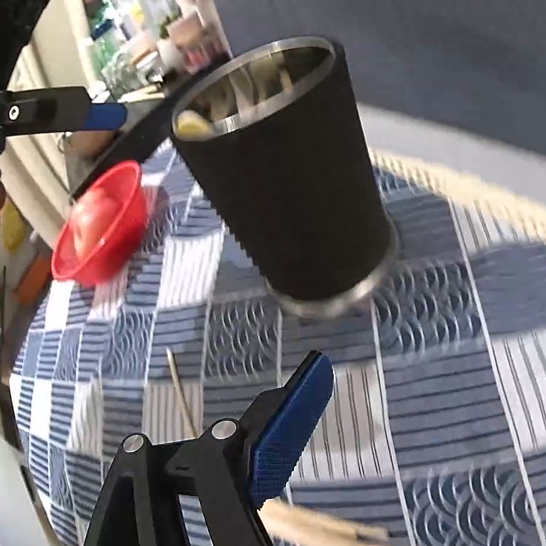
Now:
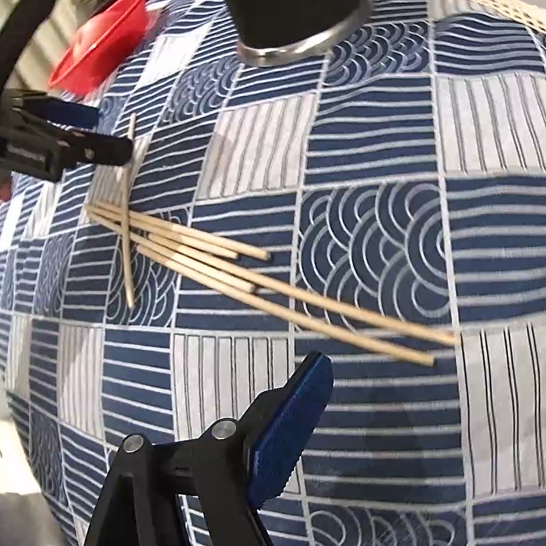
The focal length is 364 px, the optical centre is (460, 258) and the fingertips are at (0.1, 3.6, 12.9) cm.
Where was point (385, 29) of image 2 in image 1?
[424, 278]
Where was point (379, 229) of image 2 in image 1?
[477, 505]
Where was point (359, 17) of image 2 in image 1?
[391, 257]
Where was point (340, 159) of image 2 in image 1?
[425, 447]
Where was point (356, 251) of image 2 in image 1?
[463, 524]
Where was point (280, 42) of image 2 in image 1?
[319, 296]
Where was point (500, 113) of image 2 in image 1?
out of view
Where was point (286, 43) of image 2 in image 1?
[325, 297]
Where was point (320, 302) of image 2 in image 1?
out of view
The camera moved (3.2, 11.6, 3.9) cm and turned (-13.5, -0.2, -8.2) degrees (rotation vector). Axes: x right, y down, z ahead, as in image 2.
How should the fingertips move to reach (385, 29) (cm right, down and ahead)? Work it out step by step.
Match in image 1: (424, 278)
Lens distortion: too large to triangulate
Depth by eye ≈ 23.0 cm
Right of the camera ≈ -5.6 cm
Down from the camera ≈ -17.2 cm
Offset = (right, down, depth) - fingertips = (-5.6, -17.2, 23.0) - (0.1, 3.6, 12.9) = (-5.7, -20.8, 10.1) cm
Would the fingertips close on that exact spot? no
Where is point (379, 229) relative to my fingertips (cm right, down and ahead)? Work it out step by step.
Match in image 1: (477, 505)
Lens distortion: too large to triangulate
Depth by eye ≈ 17.3 cm
Right of the camera = (x - centre x) · depth / focal length = (379 - 460) · 17.3 / 364 = -3.8 cm
Down from the camera = (y - centre y) · depth / focal length = (229 - 258) · 17.3 / 364 = -1.4 cm
Offset = (right, down, depth) - fingertips = (-3.8, -1.4, 17.3) - (0.1, 3.6, 12.9) = (-3.9, -5.0, 4.4) cm
Would the fingertips close on that exact spot? no
